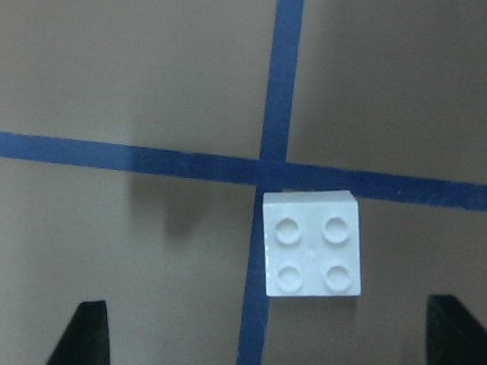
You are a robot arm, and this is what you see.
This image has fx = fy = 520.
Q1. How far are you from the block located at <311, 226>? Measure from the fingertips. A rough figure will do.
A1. Around 34 mm to the block located at <311, 226>.

